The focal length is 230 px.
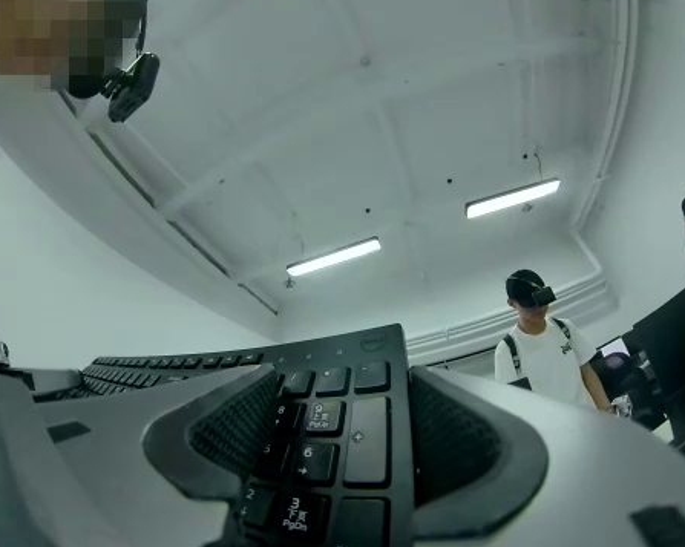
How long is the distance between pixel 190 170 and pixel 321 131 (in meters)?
1.59

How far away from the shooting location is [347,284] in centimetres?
407.2

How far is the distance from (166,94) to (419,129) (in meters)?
2.61

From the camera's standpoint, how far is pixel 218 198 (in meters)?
2.61

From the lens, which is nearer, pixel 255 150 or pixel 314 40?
pixel 314 40

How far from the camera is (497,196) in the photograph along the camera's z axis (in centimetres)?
208.6

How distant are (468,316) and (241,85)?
12.696 feet

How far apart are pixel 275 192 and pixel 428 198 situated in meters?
1.91

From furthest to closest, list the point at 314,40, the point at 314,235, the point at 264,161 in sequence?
1. the point at 314,235
2. the point at 264,161
3. the point at 314,40

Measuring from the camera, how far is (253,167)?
7.681 feet

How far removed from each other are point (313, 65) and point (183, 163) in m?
1.78

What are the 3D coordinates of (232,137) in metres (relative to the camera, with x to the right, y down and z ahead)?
(-1.148, -1.401, 2.020)

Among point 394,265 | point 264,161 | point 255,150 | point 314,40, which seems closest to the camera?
point 314,40

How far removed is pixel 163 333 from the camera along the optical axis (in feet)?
6.97

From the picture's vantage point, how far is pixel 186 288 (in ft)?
8.74

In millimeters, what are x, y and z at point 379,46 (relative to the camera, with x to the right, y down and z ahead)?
(331, -1943, 1457)

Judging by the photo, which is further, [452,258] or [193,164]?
[452,258]

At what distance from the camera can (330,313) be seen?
13.207 ft

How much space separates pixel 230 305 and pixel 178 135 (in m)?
2.46

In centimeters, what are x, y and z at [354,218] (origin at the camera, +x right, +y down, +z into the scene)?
(16.4, -72.9, 299.8)

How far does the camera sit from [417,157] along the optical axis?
2.36 metres

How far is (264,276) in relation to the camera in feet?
12.68

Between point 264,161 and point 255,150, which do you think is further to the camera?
point 264,161
